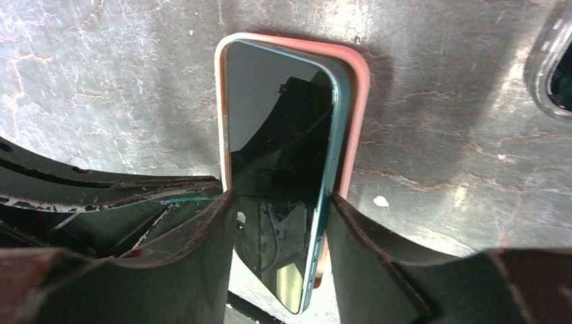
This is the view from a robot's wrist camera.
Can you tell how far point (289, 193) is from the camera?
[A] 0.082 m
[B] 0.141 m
B
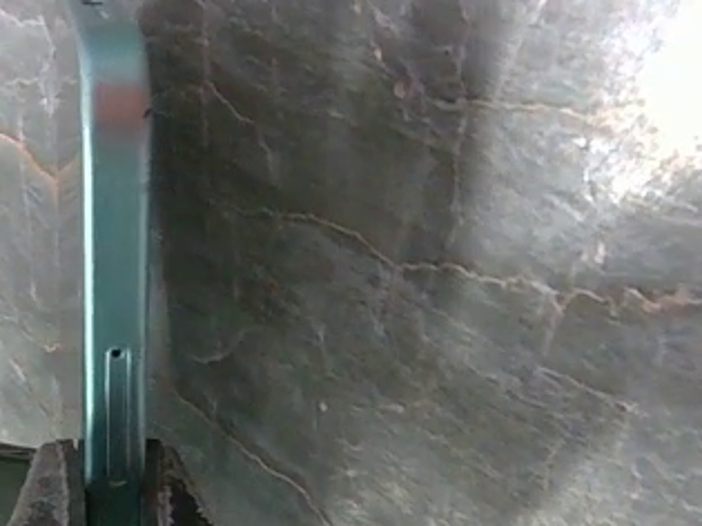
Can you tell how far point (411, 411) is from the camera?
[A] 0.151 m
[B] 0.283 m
A
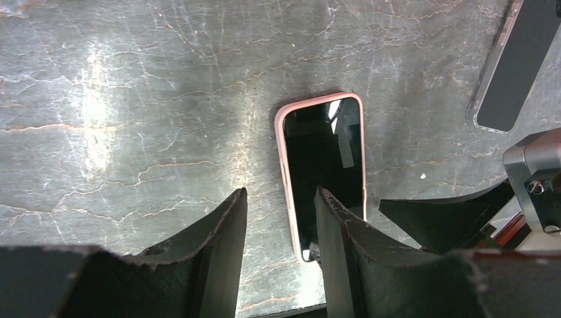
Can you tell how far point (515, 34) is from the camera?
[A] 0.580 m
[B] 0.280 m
B
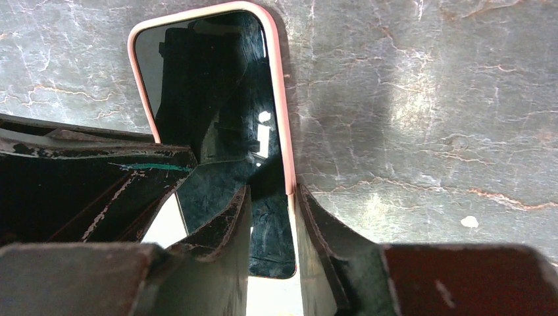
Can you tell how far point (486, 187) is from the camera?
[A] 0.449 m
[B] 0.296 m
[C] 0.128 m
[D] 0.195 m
C
